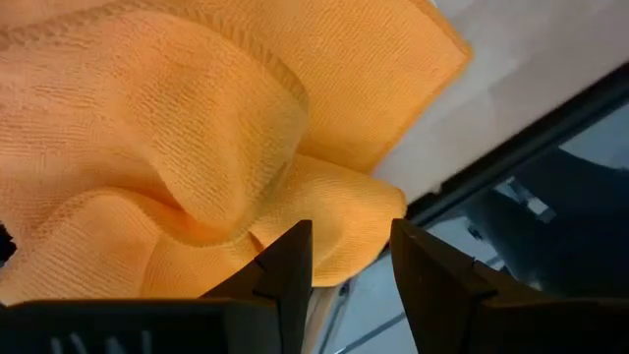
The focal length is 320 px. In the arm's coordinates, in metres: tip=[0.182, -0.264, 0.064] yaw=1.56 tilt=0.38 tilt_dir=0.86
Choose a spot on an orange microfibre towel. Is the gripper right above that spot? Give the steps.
Orange microfibre towel: at (206, 116)
Where the gripper would land: (314, 177)
Error right in the picture ≈ -0.039 m
Error up in the picture ≈ 0.035 m
Picture right, in the arm's axes = (cos(yaw), sin(yaw)) = (cos(1.56), sin(1.56)) = (0.011, 1.000)
Picture up, in the arm's axes = (-sin(yaw), cos(yaw)) = (-1.000, 0.011)
Move = error right * picture right + error up * picture up = -0.039 * (0.011, 1.000) + 0.035 * (-1.000, 0.011) = (-0.035, -0.039) m
Goal = tip + move = (0.182, -0.264) + (-0.035, -0.039) = (0.147, -0.303) m
Distance to move = sqrt((-0.035)^2 + (-0.039)^2) = 0.052 m
Lined up (within 0.02 m)? 0.052 >= 0.02, so no
